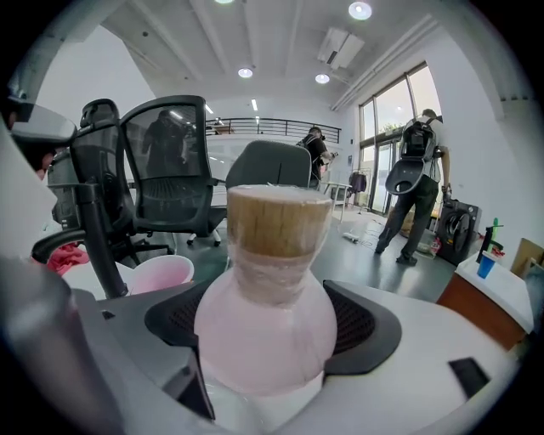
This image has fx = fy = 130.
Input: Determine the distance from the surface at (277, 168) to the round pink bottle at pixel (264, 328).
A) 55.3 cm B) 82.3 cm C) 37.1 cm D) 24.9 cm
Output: A) 55.3 cm
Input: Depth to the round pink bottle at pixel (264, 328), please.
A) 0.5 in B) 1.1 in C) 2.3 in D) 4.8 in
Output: C) 2.3 in
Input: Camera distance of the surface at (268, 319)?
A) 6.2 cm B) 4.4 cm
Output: A) 6.2 cm
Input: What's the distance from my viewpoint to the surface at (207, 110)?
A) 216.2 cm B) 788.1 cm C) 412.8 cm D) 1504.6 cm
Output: C) 412.8 cm
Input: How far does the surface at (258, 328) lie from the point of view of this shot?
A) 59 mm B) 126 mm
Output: A) 59 mm
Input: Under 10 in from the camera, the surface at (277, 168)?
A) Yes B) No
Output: B) No
